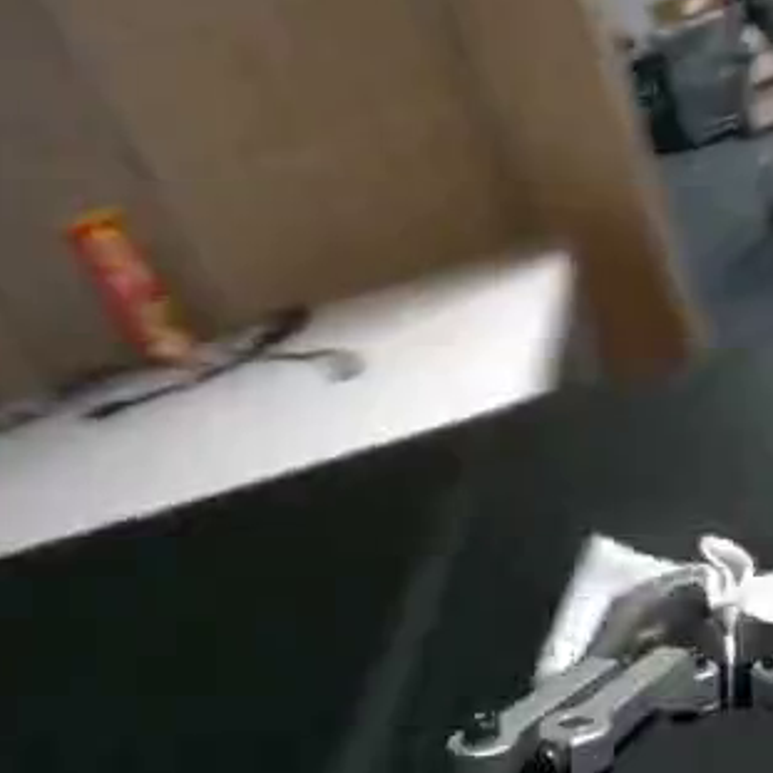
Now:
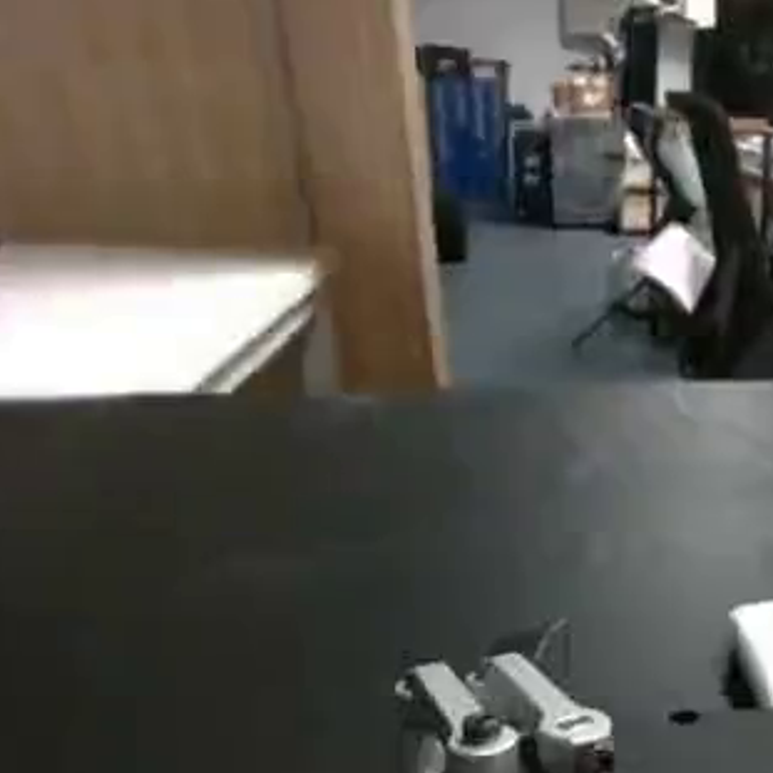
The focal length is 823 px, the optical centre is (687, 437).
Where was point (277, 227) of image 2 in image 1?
[502, 229]
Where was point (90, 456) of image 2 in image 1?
[530, 460]
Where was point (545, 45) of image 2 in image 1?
out of view
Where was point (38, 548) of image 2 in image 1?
[553, 536]
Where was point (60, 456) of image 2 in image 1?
[509, 465]
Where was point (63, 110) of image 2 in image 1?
[317, 182]
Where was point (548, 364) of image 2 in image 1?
[730, 285]
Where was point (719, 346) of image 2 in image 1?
out of view
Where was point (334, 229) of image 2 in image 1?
[555, 217]
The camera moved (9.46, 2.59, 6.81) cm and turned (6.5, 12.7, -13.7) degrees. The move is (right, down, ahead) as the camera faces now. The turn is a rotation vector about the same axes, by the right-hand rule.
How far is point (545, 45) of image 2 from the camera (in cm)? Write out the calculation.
Same point in image 1: out of view, so can't triangulate
Estimated depth: about 669.1 cm
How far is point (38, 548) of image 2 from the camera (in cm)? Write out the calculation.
Same point in image 1: (553, 536)
Lens distortion: too large to triangulate
Estimated depth: about 35.6 cm
